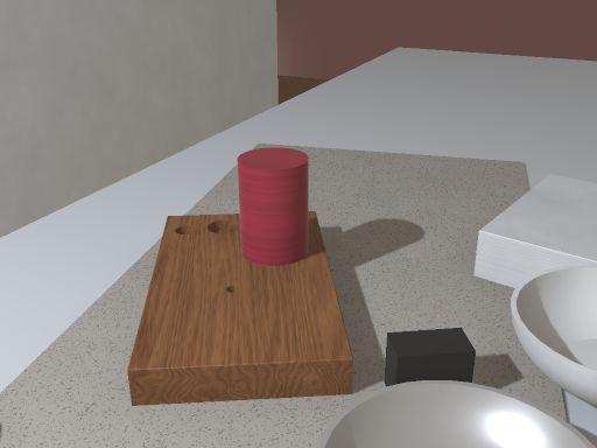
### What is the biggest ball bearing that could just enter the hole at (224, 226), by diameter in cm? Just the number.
2.4

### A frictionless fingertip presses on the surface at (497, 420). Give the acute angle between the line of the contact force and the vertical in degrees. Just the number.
52

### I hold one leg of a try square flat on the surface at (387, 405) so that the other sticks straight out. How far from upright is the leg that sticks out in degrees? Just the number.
61

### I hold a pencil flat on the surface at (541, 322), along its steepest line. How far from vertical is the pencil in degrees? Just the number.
43

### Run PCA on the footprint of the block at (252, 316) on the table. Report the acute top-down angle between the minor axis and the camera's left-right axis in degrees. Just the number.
4

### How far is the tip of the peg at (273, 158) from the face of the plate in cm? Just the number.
6.5

